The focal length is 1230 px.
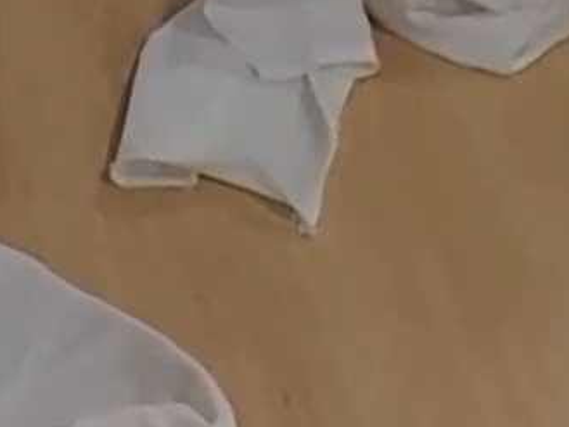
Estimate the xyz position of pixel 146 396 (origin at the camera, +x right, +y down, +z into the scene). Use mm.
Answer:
(-53, 70, 477)

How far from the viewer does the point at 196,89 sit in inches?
23.73

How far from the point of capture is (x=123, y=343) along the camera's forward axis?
49.7 centimetres

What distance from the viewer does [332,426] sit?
50.2 cm

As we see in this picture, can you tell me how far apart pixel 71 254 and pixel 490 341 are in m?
0.187

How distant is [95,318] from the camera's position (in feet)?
1.673

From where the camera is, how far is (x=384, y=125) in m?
0.623

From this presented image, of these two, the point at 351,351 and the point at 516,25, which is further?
the point at 516,25

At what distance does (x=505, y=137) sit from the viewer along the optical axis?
63.1 cm

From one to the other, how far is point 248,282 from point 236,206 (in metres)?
0.048

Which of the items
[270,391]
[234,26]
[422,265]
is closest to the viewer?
[270,391]

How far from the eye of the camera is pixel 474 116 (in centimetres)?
64.0

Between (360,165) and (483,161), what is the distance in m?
0.066

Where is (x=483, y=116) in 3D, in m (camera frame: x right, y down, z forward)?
(0.104, -0.051, 0.641)

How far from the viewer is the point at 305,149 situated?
0.590 meters

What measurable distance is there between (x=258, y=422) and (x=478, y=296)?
0.393 ft

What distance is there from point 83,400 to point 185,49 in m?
0.218

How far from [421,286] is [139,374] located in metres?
0.141

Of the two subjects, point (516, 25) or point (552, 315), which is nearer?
point (552, 315)

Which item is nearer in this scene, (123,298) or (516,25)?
(123,298)

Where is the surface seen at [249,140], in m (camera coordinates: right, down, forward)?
(-0.016, -0.034, 0.579)

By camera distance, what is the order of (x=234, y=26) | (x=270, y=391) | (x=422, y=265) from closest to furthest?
(x=270, y=391), (x=422, y=265), (x=234, y=26)

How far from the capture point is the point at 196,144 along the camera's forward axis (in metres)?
0.569
